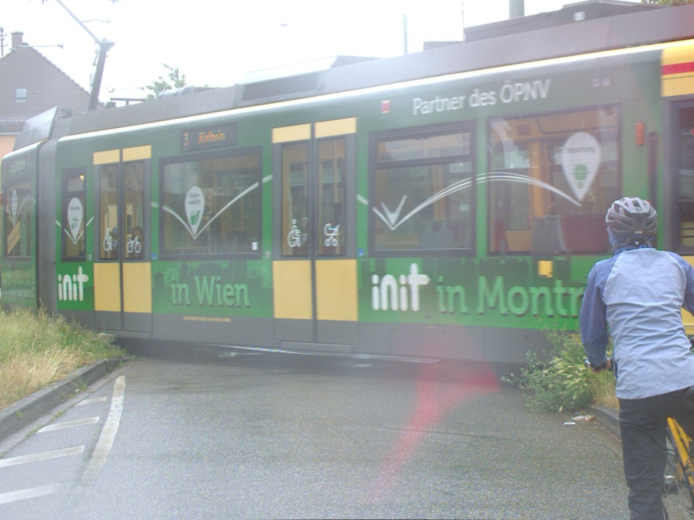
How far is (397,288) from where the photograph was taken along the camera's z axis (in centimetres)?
1483

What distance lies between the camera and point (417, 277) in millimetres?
14620

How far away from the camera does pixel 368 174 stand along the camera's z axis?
598 inches

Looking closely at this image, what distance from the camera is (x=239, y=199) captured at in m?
17.2

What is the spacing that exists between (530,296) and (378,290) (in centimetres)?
229

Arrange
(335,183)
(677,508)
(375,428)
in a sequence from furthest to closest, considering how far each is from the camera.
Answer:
(335,183) → (375,428) → (677,508)

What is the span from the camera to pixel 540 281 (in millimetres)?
13160

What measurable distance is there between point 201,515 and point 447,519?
4.38 feet

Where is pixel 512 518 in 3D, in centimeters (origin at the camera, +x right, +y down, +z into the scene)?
(88, 138, 796)

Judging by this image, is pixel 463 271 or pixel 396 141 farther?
pixel 396 141

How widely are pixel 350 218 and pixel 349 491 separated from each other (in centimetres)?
713

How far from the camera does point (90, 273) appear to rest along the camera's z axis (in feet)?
66.7

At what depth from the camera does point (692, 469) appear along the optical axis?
20.0 ft

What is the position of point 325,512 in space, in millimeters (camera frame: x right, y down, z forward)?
(-115, 1357, 8026)

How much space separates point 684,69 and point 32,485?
6290 millimetres

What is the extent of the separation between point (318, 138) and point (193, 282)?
3.01 meters

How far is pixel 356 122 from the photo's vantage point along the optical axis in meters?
15.4

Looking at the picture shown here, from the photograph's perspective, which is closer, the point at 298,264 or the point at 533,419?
the point at 533,419

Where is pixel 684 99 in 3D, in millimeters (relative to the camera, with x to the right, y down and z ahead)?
(2737, -1294, 12024)

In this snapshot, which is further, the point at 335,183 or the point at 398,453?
the point at 335,183

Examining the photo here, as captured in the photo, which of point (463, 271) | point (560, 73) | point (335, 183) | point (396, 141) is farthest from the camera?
point (335, 183)

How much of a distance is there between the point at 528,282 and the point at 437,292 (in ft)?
4.23

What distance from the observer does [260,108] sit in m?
17.3
